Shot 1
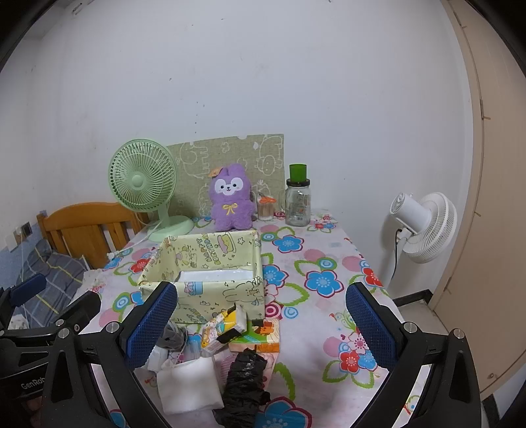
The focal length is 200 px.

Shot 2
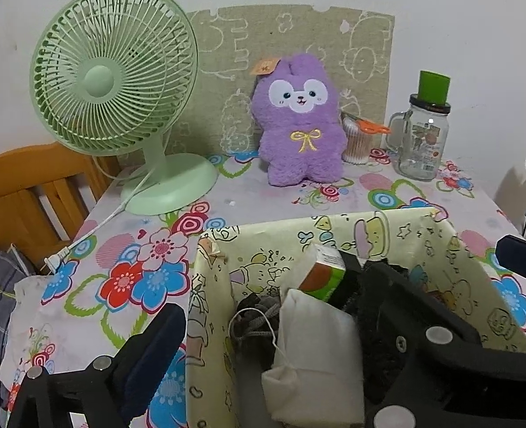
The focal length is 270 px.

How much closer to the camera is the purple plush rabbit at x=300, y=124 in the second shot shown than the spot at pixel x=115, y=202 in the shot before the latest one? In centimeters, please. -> 33
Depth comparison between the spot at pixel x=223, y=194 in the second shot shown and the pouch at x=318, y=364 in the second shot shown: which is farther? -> spot at pixel x=223, y=194 in the second shot shown
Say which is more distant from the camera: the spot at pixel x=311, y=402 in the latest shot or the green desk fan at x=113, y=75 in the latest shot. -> green desk fan at x=113, y=75 in the latest shot
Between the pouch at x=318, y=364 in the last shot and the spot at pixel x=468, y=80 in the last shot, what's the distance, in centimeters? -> 63
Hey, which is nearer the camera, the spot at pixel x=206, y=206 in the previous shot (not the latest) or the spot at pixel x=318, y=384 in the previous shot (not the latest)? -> spot at pixel x=318, y=384 in the previous shot (not the latest)
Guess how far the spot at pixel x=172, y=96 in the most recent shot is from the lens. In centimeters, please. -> 28
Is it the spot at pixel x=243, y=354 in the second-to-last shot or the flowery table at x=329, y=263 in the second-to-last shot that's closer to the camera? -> spot at pixel x=243, y=354 in the second-to-last shot
